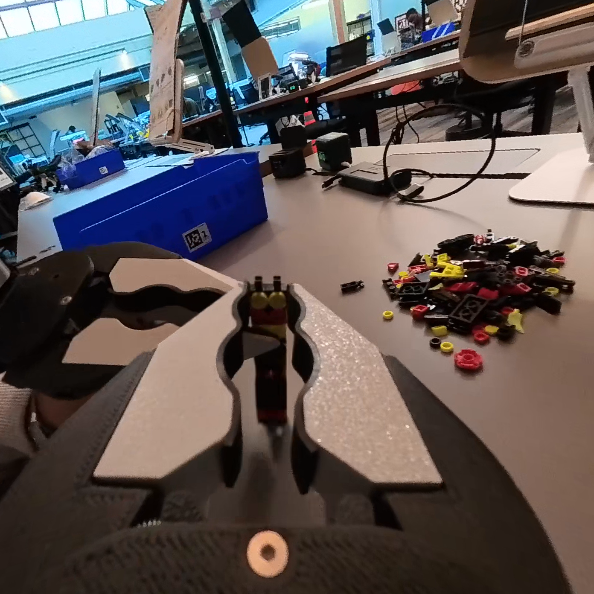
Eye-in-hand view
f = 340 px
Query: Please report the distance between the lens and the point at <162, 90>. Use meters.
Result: 1.191 m.
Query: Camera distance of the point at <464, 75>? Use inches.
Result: 65.4 in.
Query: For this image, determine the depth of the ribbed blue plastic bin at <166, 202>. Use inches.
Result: 17.4 in.
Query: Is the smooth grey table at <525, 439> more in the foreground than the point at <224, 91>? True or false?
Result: True.
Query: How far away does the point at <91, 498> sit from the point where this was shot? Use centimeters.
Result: 5.6 cm.
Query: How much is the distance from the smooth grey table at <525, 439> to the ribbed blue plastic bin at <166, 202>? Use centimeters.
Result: 43.5 cm.
